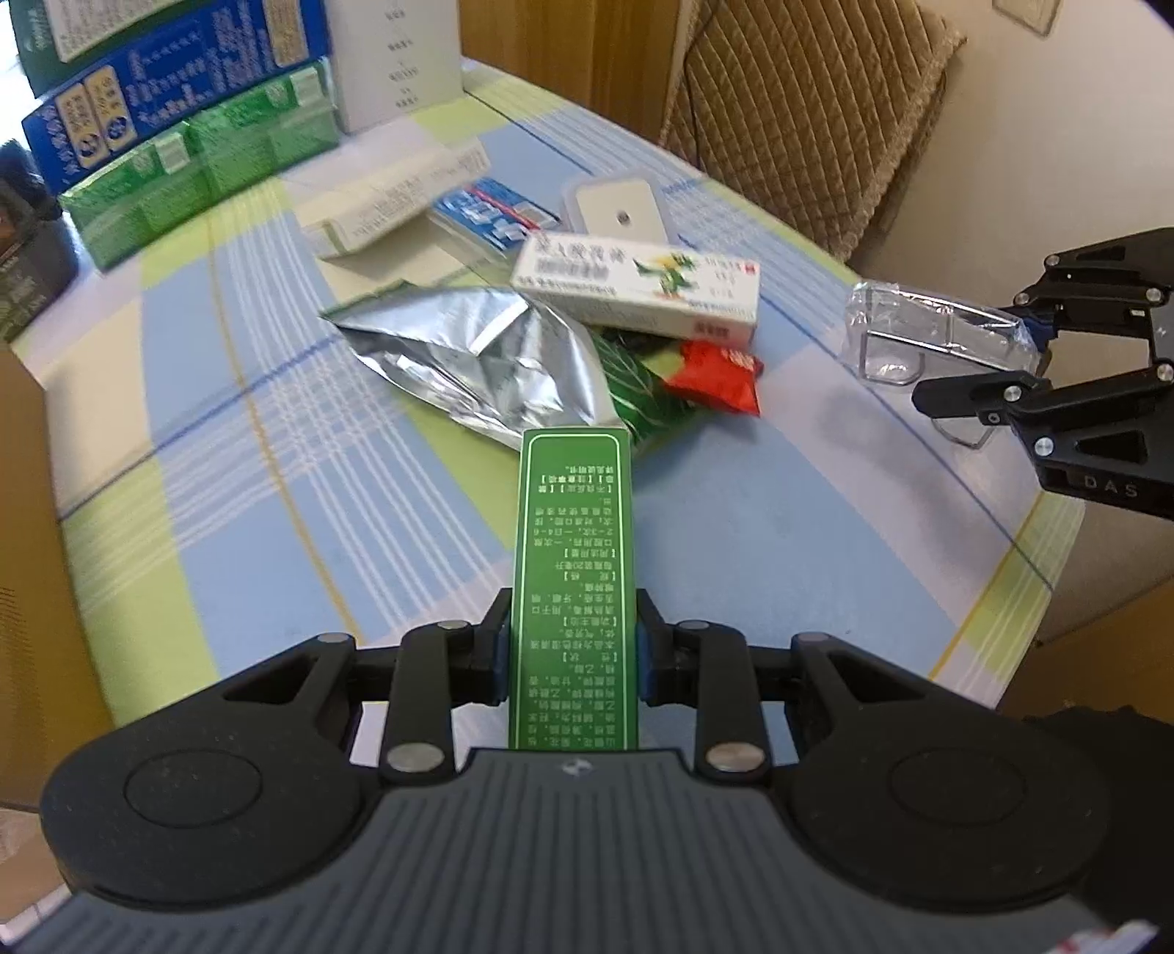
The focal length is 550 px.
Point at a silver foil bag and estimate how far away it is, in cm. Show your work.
Pixel: (485, 360)
Edges: (449, 418), (513, 290)
Size in the image = √((513 − 449)² + (418 − 290)²) = 143 px
Real size ≈ 6.9 cm
Distance from the camera = focal length × real size / size in the image = 550 × 6.9 / 143 = 26.5 cm
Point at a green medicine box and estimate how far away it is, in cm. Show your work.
Pixel: (573, 580)
Edges: (513, 589), (635, 589)
Size in the image = 635 − 513 = 122 px
Real size ≈ 3.0 cm
Distance from the camera = focal length × real size / size in the image = 550 × 3.0 / 122 = 13.5 cm
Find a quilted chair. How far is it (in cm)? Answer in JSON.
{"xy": [800, 111], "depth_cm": 69.3}
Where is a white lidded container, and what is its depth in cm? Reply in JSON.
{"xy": [617, 213], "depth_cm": 31.0}
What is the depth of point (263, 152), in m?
0.370
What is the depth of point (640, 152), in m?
0.424
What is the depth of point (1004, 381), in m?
0.167
